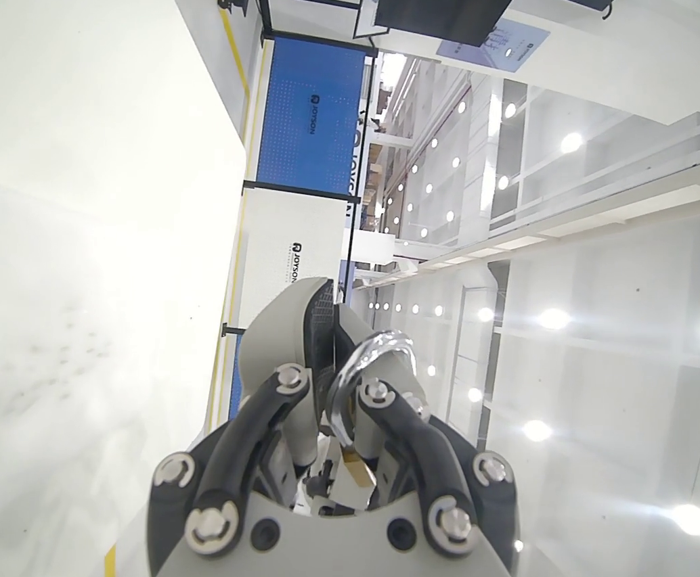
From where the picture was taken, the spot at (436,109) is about 11.19 meters away.
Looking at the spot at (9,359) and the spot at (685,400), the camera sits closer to the spot at (9,359).
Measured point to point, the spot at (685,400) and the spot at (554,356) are 2.73 meters apart.
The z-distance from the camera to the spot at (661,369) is 6.21 meters.
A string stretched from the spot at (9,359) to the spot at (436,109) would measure 12.95 meters.
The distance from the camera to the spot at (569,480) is 7.03 meters.
